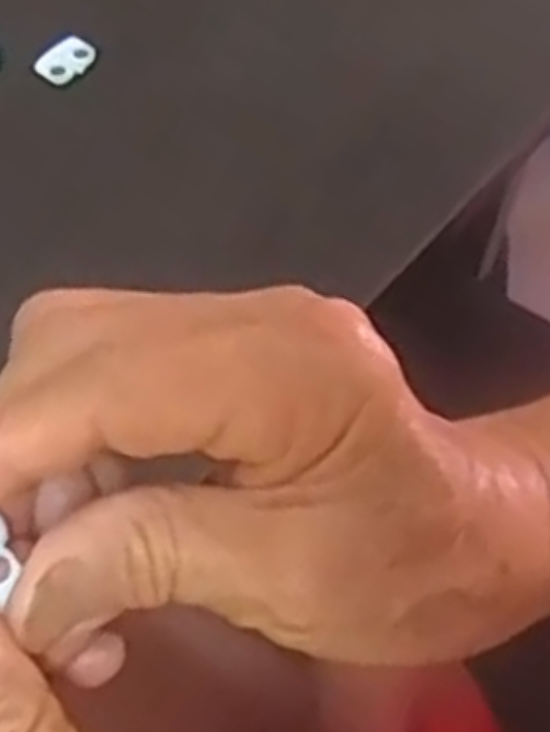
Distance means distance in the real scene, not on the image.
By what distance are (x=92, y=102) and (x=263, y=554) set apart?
0.196 m

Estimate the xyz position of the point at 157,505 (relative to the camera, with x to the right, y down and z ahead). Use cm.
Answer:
(-2.2, 2.6, 23.9)

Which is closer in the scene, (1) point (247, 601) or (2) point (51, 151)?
(1) point (247, 601)

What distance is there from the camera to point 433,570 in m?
0.240

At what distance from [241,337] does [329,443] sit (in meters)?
0.025

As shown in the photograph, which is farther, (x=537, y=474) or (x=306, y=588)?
(x=537, y=474)

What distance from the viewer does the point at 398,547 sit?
0.235 metres

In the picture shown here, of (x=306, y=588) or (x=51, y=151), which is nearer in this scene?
(x=306, y=588)

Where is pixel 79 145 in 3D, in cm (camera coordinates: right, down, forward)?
(-5.9, -6.7, 36.8)

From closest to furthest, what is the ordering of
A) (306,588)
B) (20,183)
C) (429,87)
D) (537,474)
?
(306,588)
(537,474)
(20,183)
(429,87)

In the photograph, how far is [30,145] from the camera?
1.199 ft

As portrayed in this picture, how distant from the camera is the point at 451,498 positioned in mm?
236

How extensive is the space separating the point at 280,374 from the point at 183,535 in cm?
3.8

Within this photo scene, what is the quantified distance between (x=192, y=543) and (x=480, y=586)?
57 mm

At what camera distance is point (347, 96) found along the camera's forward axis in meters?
0.417

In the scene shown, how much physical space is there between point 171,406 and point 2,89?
7.54 inches

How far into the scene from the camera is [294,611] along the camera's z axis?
229mm

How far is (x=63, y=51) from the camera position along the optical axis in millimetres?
381

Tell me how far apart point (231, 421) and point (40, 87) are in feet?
0.635

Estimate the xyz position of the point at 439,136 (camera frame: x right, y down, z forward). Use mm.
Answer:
(58, -81, 425)

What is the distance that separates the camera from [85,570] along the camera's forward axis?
0.767 ft

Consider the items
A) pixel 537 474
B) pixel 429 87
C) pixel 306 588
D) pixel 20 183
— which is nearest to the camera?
pixel 306 588

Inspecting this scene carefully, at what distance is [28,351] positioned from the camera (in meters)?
0.244
